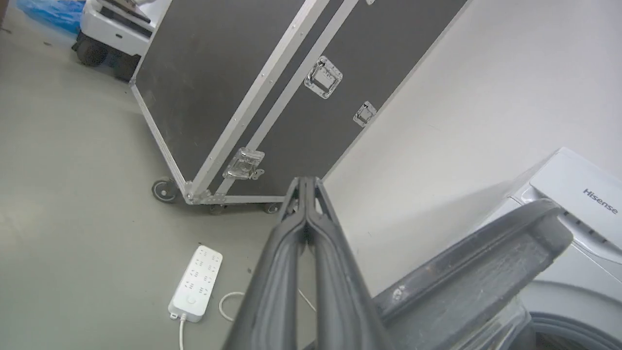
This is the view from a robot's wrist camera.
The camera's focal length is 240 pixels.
From where this photo was taken, how far away is pixel 505,31? Roughly is fine. 98 centimetres.
Distance of pixel 493,248 relative to pixel 473,181? Roughly is fine. 96 centimetres.
For this image, is pixel 493,248 less than 8 centimetres away from the camera? (Y/N) N.
So which is further, pixel 154,229 or pixel 195,67? Pixel 195,67.
how far past pixel 473,181 is pixel 379,125, depth-wise
Roughly is fine. 31 centimetres.
From the camera's point of view, is pixel 530,255 more than 7.5 centimetres away? (Y/N) Y.
Please give distance of pixel 195,67 from pixel 154,229. Roughly is fine. 63 centimetres.
